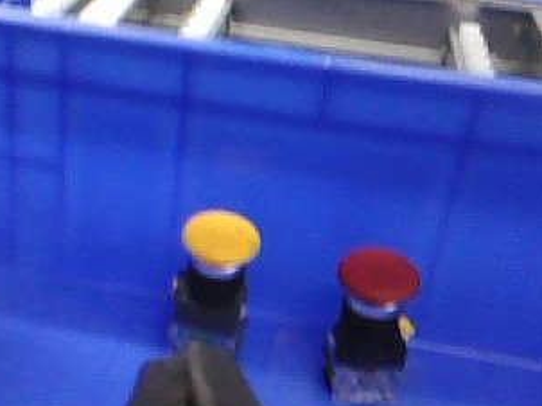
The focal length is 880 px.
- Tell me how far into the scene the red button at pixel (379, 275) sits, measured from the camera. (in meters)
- Roughly 0.418 m from the viewpoint.
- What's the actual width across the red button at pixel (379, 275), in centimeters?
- 3.8 cm or so.
